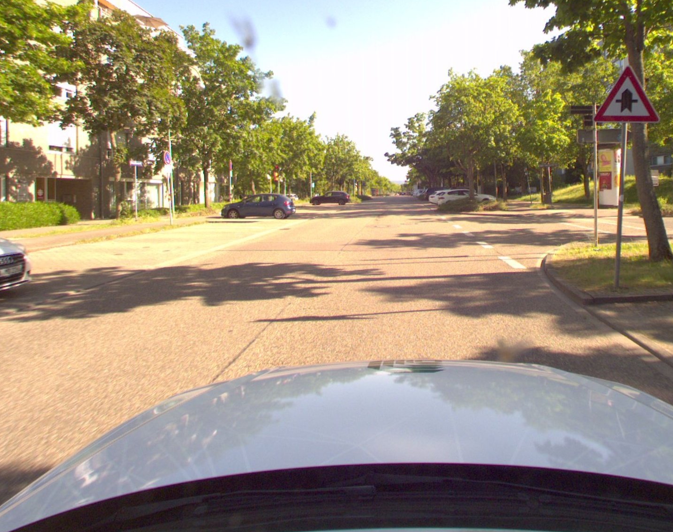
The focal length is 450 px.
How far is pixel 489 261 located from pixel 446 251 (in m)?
1.75

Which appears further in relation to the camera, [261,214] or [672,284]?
[261,214]

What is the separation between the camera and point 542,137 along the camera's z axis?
81.1 ft

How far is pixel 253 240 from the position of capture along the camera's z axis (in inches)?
607

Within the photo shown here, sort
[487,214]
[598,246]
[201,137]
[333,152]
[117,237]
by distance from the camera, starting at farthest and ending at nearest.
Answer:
[333,152], [201,137], [487,214], [117,237], [598,246]

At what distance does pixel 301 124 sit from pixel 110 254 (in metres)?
36.3

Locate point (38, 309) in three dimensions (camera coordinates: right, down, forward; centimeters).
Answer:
(-398, 50, 700)

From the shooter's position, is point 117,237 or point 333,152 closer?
point 117,237

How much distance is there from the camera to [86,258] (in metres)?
12.1

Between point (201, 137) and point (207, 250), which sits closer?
point (207, 250)

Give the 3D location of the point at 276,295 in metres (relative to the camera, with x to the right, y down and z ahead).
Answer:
(-0.83, 0.38, 6.98)

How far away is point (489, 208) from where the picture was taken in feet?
89.5

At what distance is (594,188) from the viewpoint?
36874mm

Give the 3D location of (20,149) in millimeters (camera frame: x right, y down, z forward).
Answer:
(-14498, -5500, 22756)

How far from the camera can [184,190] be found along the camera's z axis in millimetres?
38556

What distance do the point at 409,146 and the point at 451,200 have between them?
43.5 m

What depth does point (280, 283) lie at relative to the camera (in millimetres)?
7778

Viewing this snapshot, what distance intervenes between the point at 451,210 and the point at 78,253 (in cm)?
2138

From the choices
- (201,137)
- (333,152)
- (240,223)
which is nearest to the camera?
(240,223)

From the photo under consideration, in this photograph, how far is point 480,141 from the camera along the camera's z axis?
86.9 ft

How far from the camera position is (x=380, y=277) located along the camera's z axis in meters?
7.95

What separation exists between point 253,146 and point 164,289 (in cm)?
2198

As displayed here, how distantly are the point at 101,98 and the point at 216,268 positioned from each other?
12.5 metres
